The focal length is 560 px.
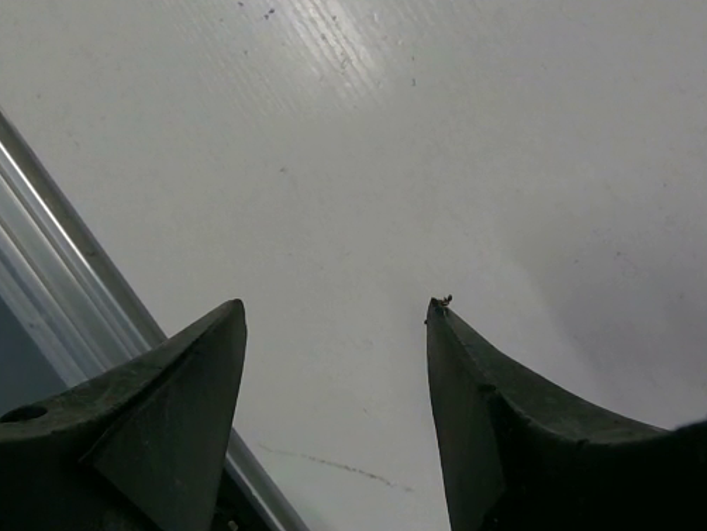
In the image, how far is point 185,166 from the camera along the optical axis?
0.992 ft

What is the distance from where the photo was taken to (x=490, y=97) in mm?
234

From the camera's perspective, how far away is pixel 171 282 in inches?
13.13

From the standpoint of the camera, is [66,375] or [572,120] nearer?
[572,120]

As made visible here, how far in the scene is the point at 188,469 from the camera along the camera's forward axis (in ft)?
0.333

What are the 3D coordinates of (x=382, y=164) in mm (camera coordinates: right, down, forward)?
(14, -48, 261)

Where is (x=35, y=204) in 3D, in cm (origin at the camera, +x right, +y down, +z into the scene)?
(-20.4, -3.9, 35.1)

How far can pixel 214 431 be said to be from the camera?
0.119 metres

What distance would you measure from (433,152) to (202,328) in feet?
0.526

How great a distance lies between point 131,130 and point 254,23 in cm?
9.8

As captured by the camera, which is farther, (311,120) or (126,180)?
(126,180)

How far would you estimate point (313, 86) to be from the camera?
10.27 inches

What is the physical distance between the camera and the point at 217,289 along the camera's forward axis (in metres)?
0.322

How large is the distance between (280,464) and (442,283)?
0.166m

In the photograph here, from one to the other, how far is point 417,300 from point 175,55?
17.7 centimetres

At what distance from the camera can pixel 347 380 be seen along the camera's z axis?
310mm

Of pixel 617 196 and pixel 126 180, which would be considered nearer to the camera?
pixel 617 196

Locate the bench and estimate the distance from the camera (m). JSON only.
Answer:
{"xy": [455, 79], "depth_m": 0.236}
